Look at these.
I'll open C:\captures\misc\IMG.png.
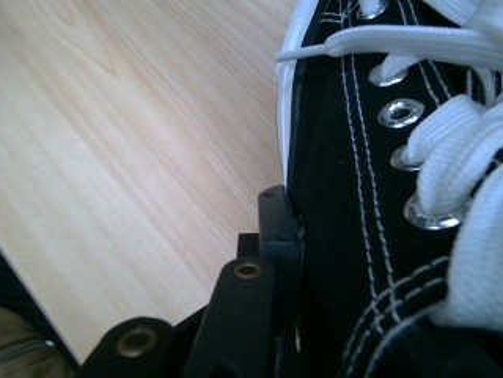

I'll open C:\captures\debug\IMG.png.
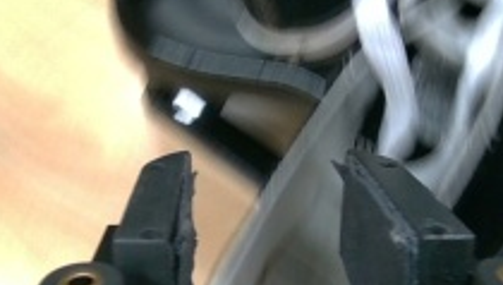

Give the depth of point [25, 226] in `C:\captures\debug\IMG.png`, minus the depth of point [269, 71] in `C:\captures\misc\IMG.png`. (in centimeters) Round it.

12 centimeters

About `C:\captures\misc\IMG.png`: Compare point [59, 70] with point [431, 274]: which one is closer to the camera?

Point [431, 274]

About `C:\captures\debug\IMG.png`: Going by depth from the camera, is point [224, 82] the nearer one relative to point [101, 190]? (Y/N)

Y

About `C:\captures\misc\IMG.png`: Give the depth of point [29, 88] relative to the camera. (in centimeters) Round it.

23 centimeters

